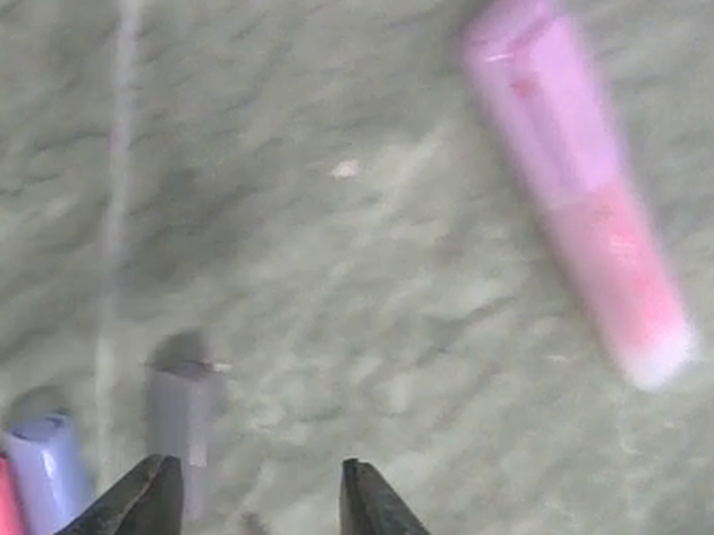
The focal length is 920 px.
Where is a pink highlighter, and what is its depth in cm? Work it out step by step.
Pixel: (529, 67)
Edges: (539, 213), (627, 170)
Size in the image = sqrt((627 - 539)^2 + (213 - 170)^2) = 98 px
True size ≈ 2.1 cm
Depth = focal length * true size / size in the image = 920 * 2.1 / 98 = 19.7 cm
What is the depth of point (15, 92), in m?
0.152
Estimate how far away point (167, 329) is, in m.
0.181
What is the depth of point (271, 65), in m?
0.173
